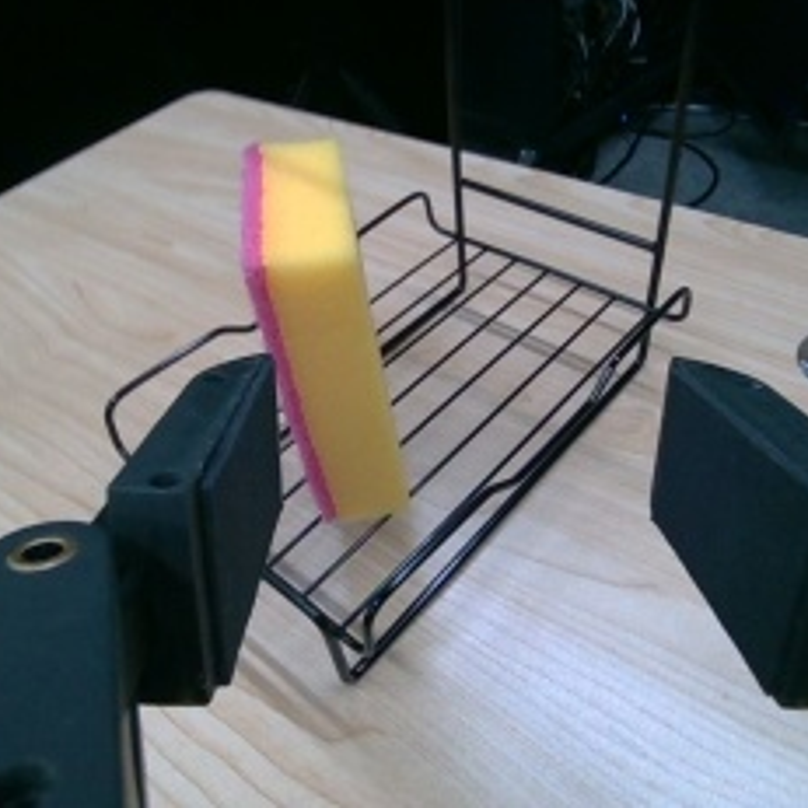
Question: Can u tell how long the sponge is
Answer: I'd guess 12.1cm.

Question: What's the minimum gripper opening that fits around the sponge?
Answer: Something like 2.7cm.

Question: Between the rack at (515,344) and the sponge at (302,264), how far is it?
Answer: Approximately 19.9cm.

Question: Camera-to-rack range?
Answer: Roughly 37.1cm from the viewpoint.

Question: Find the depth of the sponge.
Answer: Somewhere near 18.9cm.

